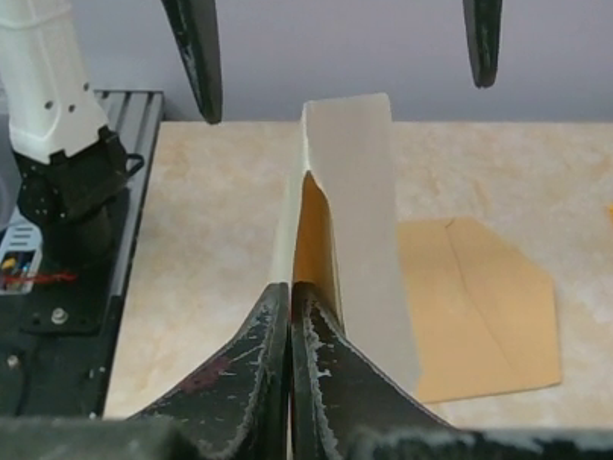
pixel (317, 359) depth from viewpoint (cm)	9.8
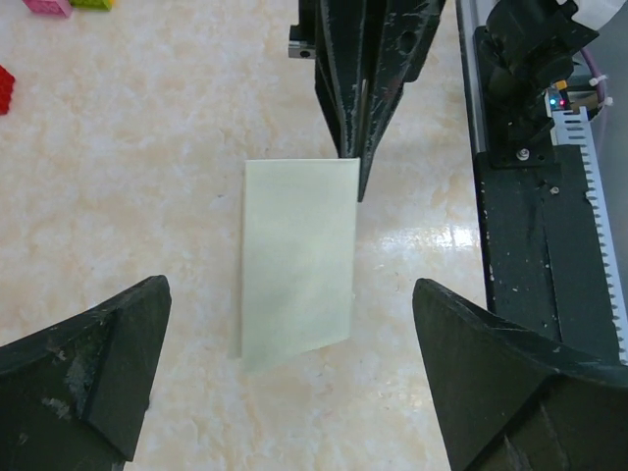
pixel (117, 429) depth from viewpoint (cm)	10.4
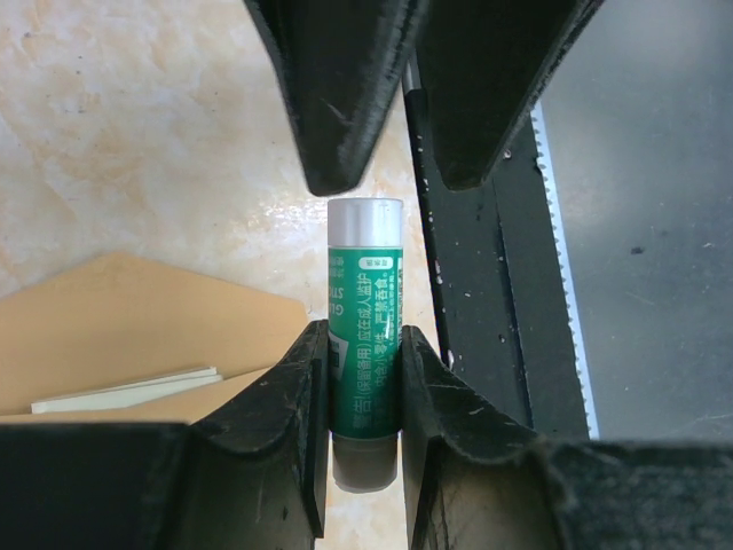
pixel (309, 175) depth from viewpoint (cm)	10.2
